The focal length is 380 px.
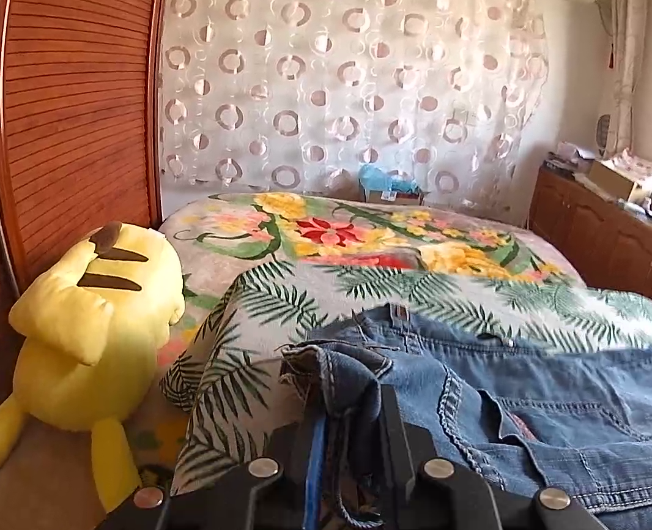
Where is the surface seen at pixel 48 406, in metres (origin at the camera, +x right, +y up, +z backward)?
(-0.362, -0.167, -0.361)

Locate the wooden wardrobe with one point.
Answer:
(54, 76)

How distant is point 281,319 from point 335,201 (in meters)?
1.172

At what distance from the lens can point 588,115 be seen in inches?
74.71

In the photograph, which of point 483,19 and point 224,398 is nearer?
point 224,398

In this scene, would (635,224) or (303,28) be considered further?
(303,28)

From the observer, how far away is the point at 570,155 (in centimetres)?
184.0

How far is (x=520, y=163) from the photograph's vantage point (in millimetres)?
2059

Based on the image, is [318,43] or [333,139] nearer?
[318,43]

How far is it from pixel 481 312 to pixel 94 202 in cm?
86.6

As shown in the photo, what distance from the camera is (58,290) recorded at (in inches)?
15.84

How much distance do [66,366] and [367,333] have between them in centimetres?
37.3

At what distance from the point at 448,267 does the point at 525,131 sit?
149.7 cm

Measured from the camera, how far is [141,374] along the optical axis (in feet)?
1.548

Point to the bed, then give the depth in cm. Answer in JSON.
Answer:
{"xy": [422, 235], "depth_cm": 128.6}

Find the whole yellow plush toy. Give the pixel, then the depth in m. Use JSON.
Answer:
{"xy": [92, 334], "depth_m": 0.379}

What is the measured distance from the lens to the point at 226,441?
0.230 m

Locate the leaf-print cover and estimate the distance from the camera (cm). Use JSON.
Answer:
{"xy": [263, 314], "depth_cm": 36.3}

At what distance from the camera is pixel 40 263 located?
579 mm

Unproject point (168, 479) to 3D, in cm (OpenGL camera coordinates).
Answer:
(-21.6, -27.7, -41.0)

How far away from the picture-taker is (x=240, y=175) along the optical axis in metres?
2.104
